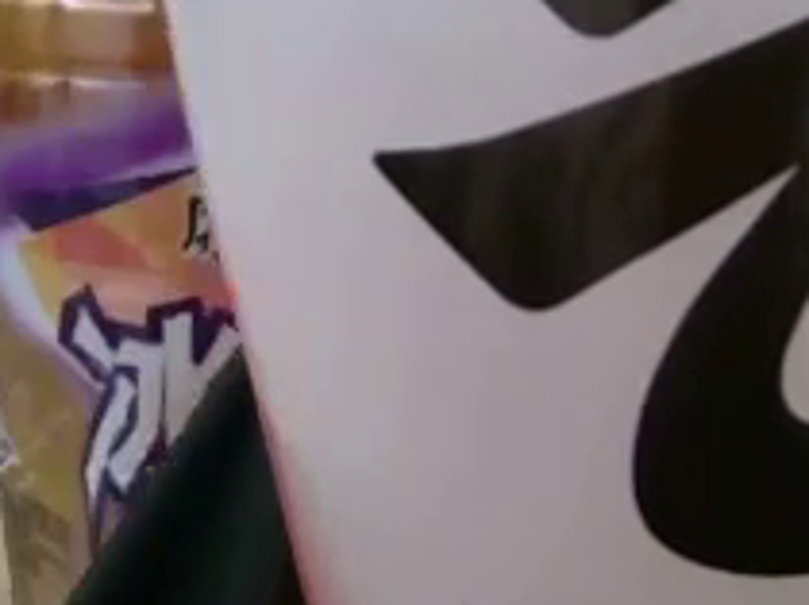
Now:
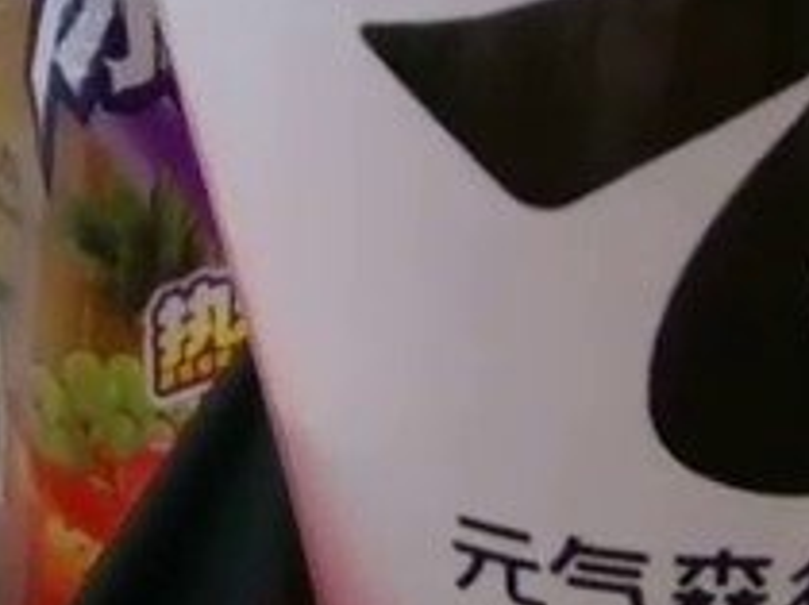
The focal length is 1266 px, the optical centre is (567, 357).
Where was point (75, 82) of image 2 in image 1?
[122, 484]
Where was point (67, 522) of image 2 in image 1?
out of view
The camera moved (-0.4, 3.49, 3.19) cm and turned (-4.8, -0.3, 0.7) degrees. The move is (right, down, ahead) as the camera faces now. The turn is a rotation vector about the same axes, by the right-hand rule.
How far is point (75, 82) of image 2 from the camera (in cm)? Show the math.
Same point in image 1: (122, 484)
Lens distortion: small
With the camera's turn undone = (122, 484) rotated by (4.8, 0.3, -0.7) degrees = (133, 383)
Shift in y = 383 - 82 = 301 px
Pixels from centre = 383 - 357 = 26 px
Depth = (focal length · move down - pixels from centre · move ahead) / shift = (1266 · 3.49 - 26 · 3.19) / 301 = (4418.34 - 82.94) / 301 = 4335.4 / 301 = 14.4 cm
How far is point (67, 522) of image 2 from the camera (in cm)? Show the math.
Same point in image 1: out of view, so can't triangulate
Depth ≈ 17.9 cm
